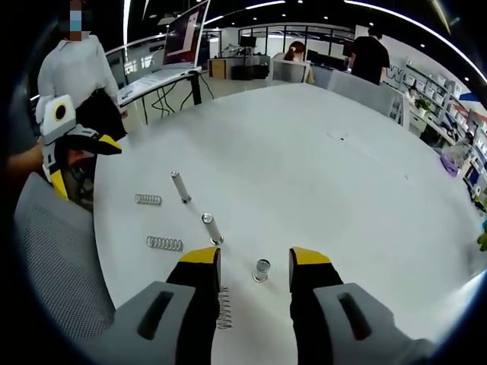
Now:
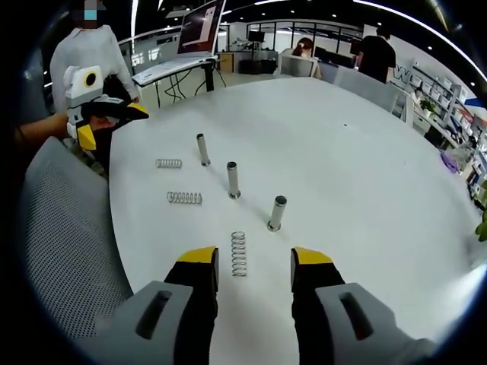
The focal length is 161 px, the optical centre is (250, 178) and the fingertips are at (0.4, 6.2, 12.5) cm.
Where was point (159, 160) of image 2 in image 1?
[138, 195]
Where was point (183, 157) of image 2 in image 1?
[163, 191]
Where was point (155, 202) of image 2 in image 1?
[137, 244]
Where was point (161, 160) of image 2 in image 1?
[141, 195]
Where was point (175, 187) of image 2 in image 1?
[155, 228]
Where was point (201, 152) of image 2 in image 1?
[179, 190]
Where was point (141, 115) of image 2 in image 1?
[113, 150]
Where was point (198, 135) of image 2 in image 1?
[174, 175]
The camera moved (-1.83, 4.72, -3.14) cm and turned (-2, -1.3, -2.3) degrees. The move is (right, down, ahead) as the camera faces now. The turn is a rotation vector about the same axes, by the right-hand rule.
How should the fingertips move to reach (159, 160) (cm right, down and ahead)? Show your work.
Match in image 1: (138, 195)
Lens distortion: too large to triangulate
Estimated depth ≈ 26.9 cm
Right of the camera ≈ -17.1 cm
Down from the camera ≈ -3.4 cm
Offset = (right, down, depth) − fingertips = (-17.1, -3.4, 26.9) − (0.4, 6.2, 12.5) = (-17.5, -9.6, 14.4) cm
Between the fingers? no
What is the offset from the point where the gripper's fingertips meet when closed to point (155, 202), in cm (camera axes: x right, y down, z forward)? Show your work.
Match in image 1: (137, 244)
Lens distortion: too large to triangulate
Estimated depth ≈ 21.6 cm
Right of the camera ≈ -14.6 cm
Down from the camera ≈ 3.7 cm
Offset = (right, down, depth) − fingertips = (-14.6, 3.7, 21.6) − (0.4, 6.2, 12.5) = (-15.0, -2.5, 9.1) cm
Between the fingers? no
